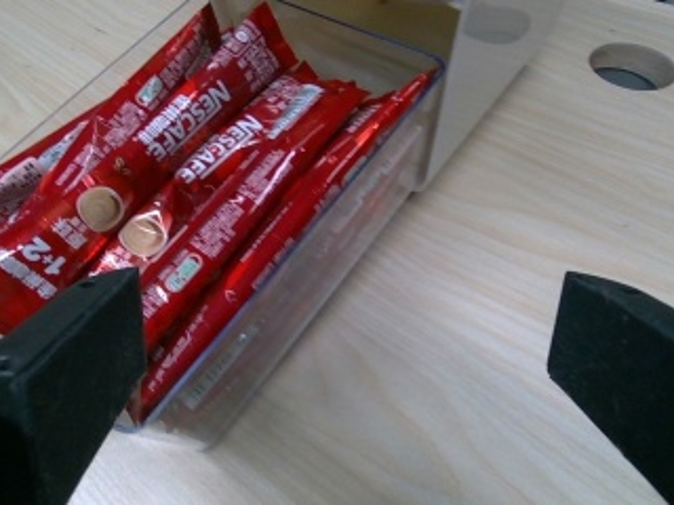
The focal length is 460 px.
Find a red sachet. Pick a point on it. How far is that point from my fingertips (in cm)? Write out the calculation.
Where the fingertips would meet: pixel (336, 279), depth ≈ 11.2 cm
Red sachet: pixel (319, 186), depth ≈ 14.7 cm
Ahead = object depth − fingertip depth = 14.7 − 11.2 = 3.5 cm
Right of the fingertips ≈ -0.3 cm
Down from the fingertips ≈ -2.8 cm
Total distance = √(ahead² + right² + down²) = √(3.5² + (-0.3)² + (-2.8)²) = 4.5 cm
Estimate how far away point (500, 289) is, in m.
0.203
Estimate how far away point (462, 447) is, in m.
0.168
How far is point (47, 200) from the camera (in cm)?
15.7
